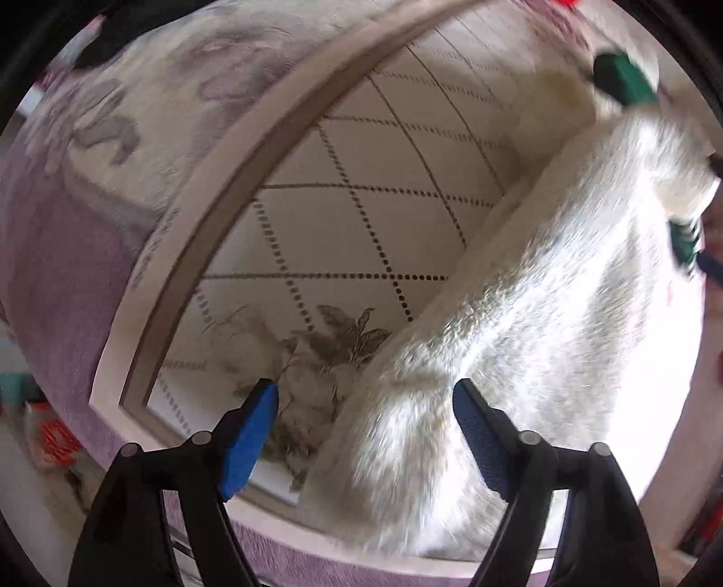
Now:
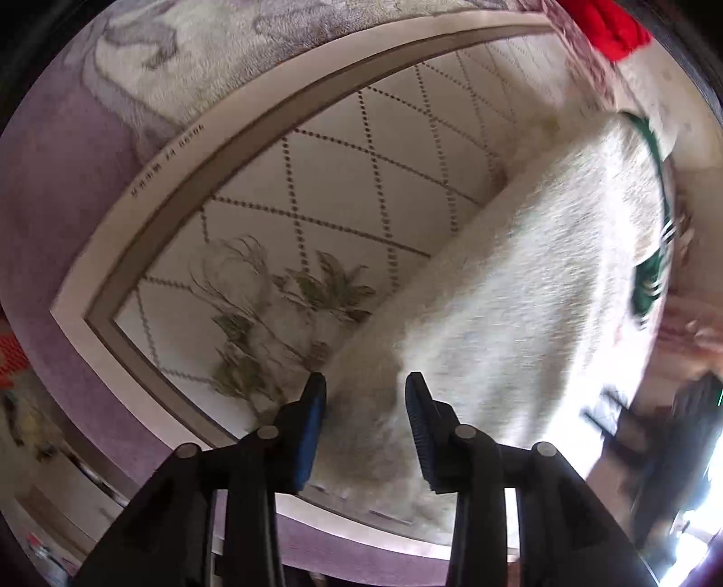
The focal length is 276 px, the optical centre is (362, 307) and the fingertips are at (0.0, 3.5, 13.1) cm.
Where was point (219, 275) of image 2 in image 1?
[229, 350]
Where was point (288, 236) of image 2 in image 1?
[284, 297]
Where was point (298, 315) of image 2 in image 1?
[315, 374]
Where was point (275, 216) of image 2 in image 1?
[267, 281]
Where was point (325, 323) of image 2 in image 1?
[344, 376]
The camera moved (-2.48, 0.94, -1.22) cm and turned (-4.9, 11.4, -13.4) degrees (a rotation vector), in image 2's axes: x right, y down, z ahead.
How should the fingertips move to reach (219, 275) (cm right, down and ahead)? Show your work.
Same point in image 1: (229, 350)
Lens distortion: significant, but it mostly cancels in the depth
Without the rotation = (229, 350) rotated by (4.9, -11.4, 13.4) degrees = (150, 287)
Shift in x = 150 - 219 = -69 px
Pixels from centre = 150 - 362 = -212 px
Depth = (focal length × move right - pixels from centre × move ahead) / shift = (276 × (-2.48) - (-212) × (-1.22)) / (-69) = (-684.48 - 258.64) / (-69) = -943.12 / (-69) = 13.7 cm
Right of the camera ≈ -7.9 cm
Down from the camera ≈ -1.8 cm
From the fingertips = (right, down, depth) - fingertips = (-7.9, -1.8, 13.7) - (0.0, 3.5, 13.1) = (-7.9, -5.3, 0.6) cm
Would closing now pinch that exact spot? no
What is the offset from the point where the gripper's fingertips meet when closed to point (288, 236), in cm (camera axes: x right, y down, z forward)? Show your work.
Same point in image 1: (284, 297)
Lens distortion: small
Without the rotation = (284, 297) rotated by (4.9, -11.4, 13.4) degrees = (228, 245)
Shift in x = 228 - 288 = -60 px
Pixels from centre = 228 - 362 = -134 px
Depth = (focal length × move right - pixels from centre × move ahead) / shift = (276 × (-2.48) - (-134) × (-1.22)) / (-60) = (-684.48 - 163.48) / (-60) = -847.96 / (-60) = 14.1 cm
Right of the camera ≈ -4.0 cm
Down from the camera ≈ -3.8 cm
From the fingertips = (right, down, depth) - fingertips = (-4.0, -3.8, 14.1) - (0.0, 3.5, 13.1) = (-4.0, -7.3, 1.0) cm
Would closing now pinch that exact spot? no
